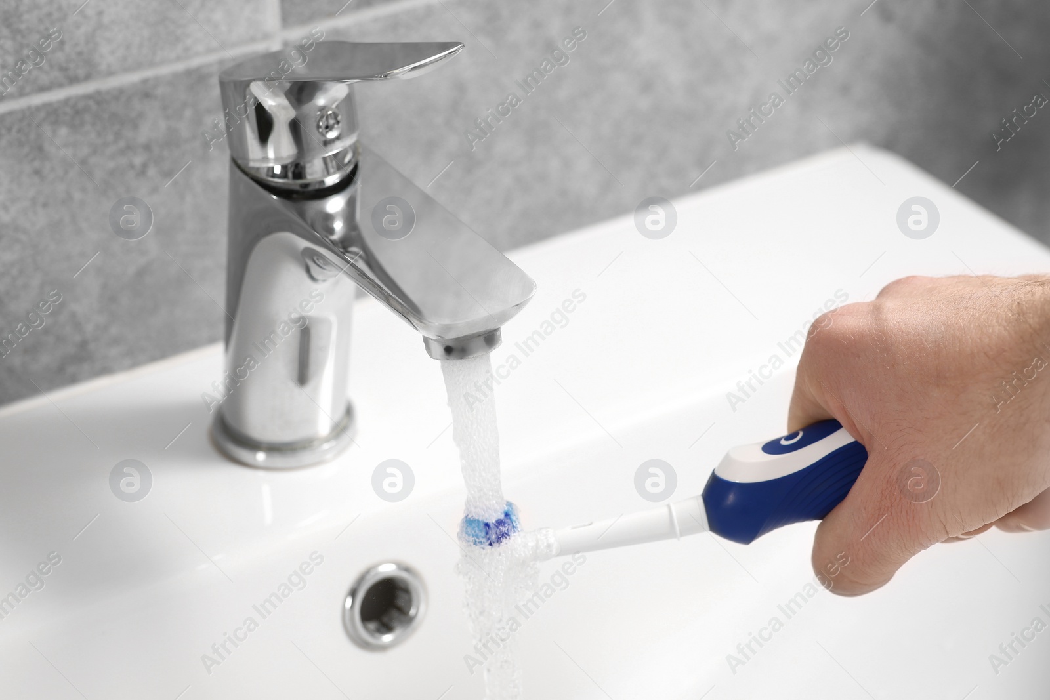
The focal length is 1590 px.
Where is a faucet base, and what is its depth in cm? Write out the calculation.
Pixel: (283, 451)
Opposite edges: (216, 448), (353, 441)
Span in pixels = √((353 - 216)² + (448 - 441)²) = 137 px
True span ≈ 5.3 cm
Depth = focal length × true span / span in pixels = 1590 × 5.3 / 137 = 61.5 cm
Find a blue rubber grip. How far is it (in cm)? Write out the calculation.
Pixel: (783, 493)
Opposite edges: (710, 524), (865, 451)
Span in pixels = √((865 - 710)² + (524 - 451)²) = 171 px
True span ≈ 6.0 cm
Depth = focal length × true span / span in pixels = 1590 × 6.0 / 171 = 55.8 cm
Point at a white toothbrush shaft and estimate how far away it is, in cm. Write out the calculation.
Pixel: (634, 528)
Opposite edges: (558, 544), (706, 514)
Span in pixels = √((706 - 558)² + (544 - 514)²) = 151 px
True span ≈ 5.3 cm
Depth = focal length × true span / span in pixels = 1590 × 5.3 / 151 = 55.8 cm
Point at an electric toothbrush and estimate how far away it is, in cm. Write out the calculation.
Pixel: (743, 493)
Opposite edges: (550, 555), (865, 454)
Span in pixels = √((865 - 550)² + (555 - 454)²) = 331 px
True span ≈ 11.5 cm
Depth = focal length × true span / span in pixels = 1590 × 11.5 / 331 = 55.2 cm
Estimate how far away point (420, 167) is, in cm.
68.5
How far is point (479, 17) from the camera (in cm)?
65.9
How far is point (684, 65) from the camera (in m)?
0.73
